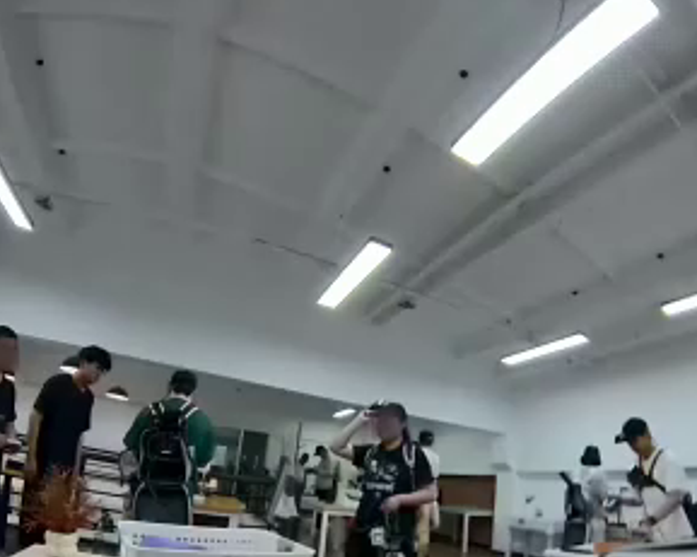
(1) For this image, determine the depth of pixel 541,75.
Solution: Its depth is about 152.1cm.
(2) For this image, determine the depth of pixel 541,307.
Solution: Its depth is about 420.2cm.
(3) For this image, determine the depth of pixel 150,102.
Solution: Its depth is about 288.4cm.
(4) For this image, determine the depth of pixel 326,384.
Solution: Its depth is about 445.1cm.
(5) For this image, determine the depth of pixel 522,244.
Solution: Its depth is about 348.9cm.
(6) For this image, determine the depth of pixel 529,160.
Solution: Its depth is about 278.7cm.
